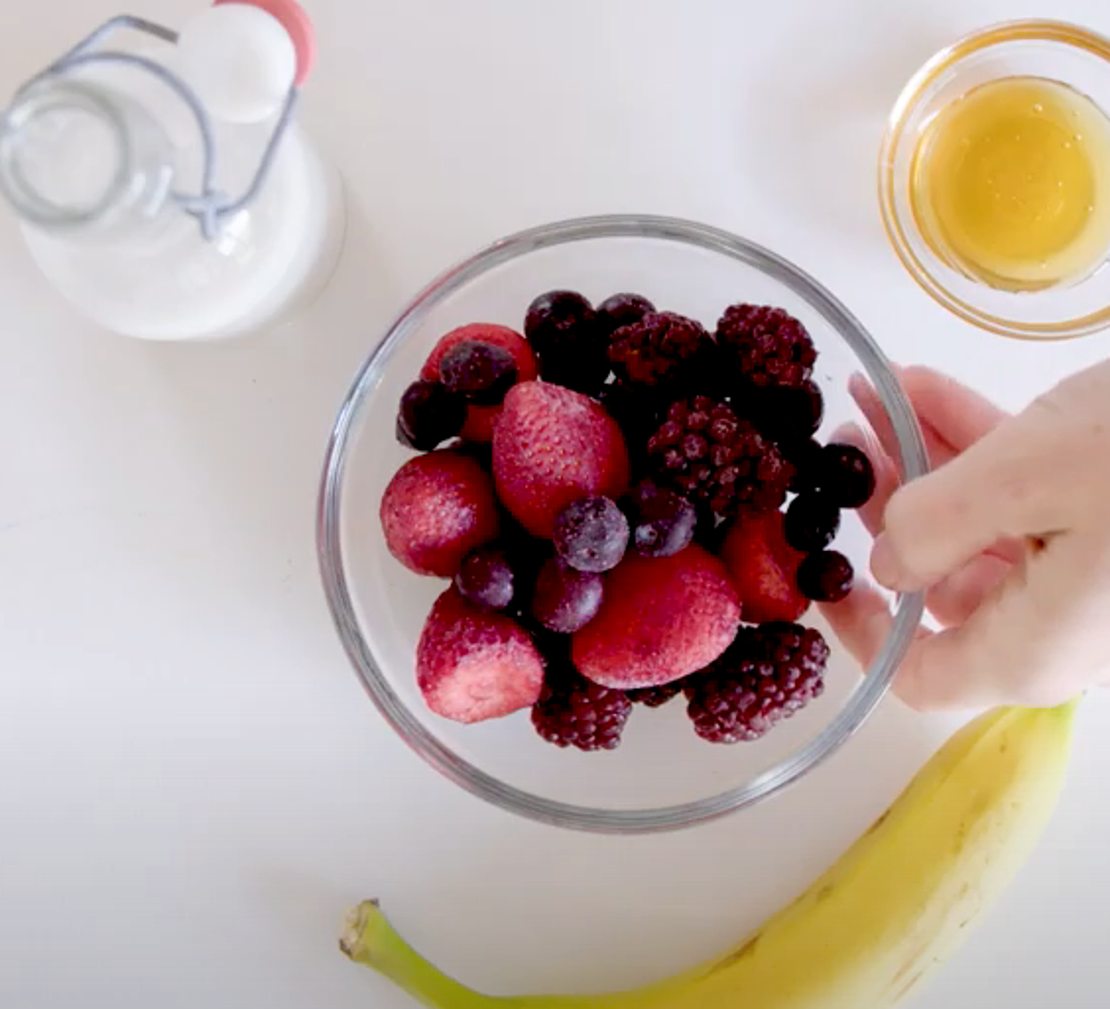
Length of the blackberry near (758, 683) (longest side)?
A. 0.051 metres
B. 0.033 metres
B. 0.033 metres

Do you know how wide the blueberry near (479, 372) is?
0.017 metres

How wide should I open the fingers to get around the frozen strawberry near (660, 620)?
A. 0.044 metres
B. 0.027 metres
B. 0.027 metres

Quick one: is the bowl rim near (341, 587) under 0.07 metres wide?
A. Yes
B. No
B. No

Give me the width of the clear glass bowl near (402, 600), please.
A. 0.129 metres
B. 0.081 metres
A. 0.129 metres

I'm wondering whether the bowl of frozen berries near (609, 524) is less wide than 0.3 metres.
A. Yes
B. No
A. Yes

